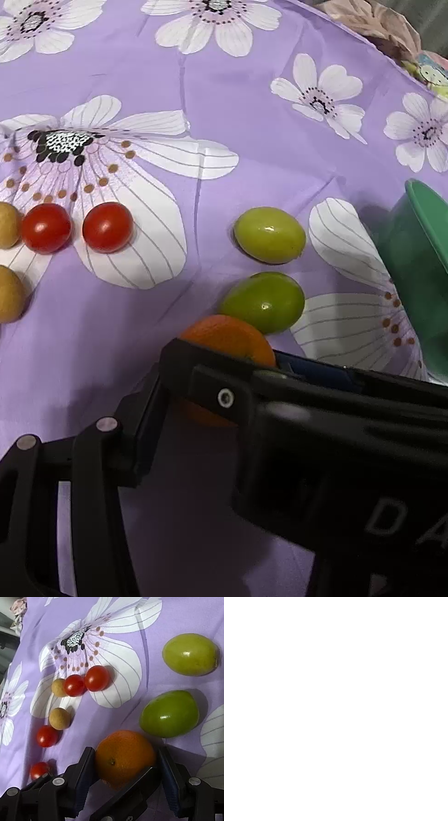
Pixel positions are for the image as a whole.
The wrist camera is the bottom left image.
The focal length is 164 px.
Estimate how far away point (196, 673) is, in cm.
11.6
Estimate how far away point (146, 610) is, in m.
0.143
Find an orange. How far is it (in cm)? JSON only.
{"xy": [125, 757], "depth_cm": 10.1}
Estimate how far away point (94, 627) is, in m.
0.178
